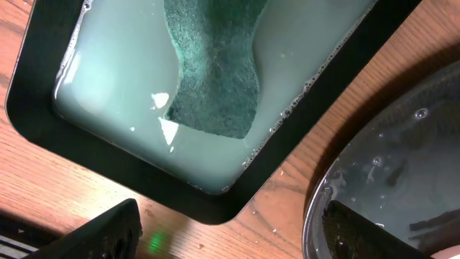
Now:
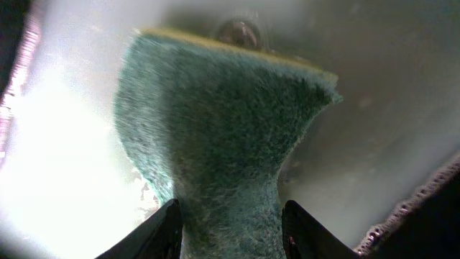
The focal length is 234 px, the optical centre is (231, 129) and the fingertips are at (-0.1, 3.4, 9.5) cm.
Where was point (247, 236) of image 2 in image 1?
[236, 74]
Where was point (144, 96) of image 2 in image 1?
out of view
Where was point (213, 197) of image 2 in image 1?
[219, 41]
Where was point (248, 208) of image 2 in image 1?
[236, 57]
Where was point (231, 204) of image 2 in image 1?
[228, 50]
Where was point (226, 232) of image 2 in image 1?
[226, 68]
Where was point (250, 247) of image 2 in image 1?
[238, 82]
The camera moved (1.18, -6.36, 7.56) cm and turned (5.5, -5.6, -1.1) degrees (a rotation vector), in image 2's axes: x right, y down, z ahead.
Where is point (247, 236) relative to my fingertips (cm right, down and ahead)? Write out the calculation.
In image 1: (236, 74)
Lens distortion: small
Without the rotation = (236, 74) rotated by (-5.5, 5.6, 1.1) degrees = (260, 97)
Disparity in y = 97 - 236 = -139 px
Pixels from centre = 97 - 129 = -32 px
Depth = (focal length * move down - pixels from centre * move ahead) / disparity = (234 * (-6.36) - (-32) * 7.56) / (-139) = (-1488.24 - (-241.92)) / (-139) = -1246.32 / (-139) = 9.0 cm
Right of the camera = (x - centre x) * depth / focal length = (247 - 231) * 9.0 / 234 = 0.6 cm
Down from the camera = (y - centre y) * depth / focal length = (236 - 129) * 9.0 / 234 = 4.1 cm
From the fingertips = (right, down, depth) - fingertips = (0.6, 4.1, 9.0) - (-0.1, 3.4, 9.5) = (0.7, 0.7, -0.5) cm
Between the fingers? yes
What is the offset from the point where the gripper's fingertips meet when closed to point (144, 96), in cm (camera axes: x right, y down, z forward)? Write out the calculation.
In image 1: out of view, so can't triangulate
Depth by eye ≈ 7.8 cm
Right of the camera = (x - centre x) * depth / focal length = (144 - 231) * 7.8 / 234 = -2.9 cm
Down from the camera = (y - centre y) * depth / focal length = (96 - 129) * 7.8 / 234 = -1.1 cm
From the fingertips = (right, down, depth) - fingertips = (-2.9, -1.1, 7.8) - (-0.1, 3.4, 9.5) = (-2.8, -4.5, -1.7) cm
Between the fingers? no
